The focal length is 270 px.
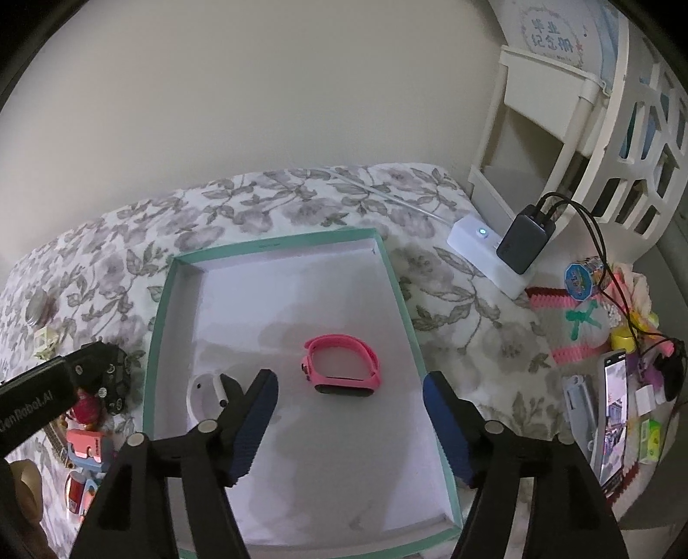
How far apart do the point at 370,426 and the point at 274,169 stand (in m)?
0.410

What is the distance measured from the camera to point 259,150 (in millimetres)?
397

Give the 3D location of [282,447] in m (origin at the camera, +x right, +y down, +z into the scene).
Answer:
(-0.047, 0.125, 0.169)

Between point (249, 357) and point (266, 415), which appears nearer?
point (266, 415)

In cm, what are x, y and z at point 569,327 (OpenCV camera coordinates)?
(29.9, 5.5, 25.6)

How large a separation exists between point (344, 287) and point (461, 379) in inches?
5.56

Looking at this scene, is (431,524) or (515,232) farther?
(515,232)

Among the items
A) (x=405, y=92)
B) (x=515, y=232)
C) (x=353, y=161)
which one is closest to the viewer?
(x=515, y=232)

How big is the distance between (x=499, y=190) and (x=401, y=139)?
26.3 centimetres

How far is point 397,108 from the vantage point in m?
0.372

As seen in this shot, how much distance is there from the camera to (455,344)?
22.9 cm

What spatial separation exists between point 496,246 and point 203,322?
1.087 ft

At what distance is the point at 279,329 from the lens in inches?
9.19

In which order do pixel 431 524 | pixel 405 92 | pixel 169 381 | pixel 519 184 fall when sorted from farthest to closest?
1. pixel 519 184
2. pixel 405 92
3. pixel 169 381
4. pixel 431 524

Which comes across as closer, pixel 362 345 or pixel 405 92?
pixel 362 345

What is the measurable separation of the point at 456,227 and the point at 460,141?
0.254 meters

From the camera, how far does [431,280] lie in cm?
27.6

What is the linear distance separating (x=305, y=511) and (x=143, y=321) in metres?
0.253

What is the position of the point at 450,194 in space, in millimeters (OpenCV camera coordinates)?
(169, -139, 390)

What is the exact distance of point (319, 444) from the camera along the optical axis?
171mm

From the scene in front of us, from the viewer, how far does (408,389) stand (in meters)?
0.199

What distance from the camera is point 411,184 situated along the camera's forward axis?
39.8cm

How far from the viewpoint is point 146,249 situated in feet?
0.972
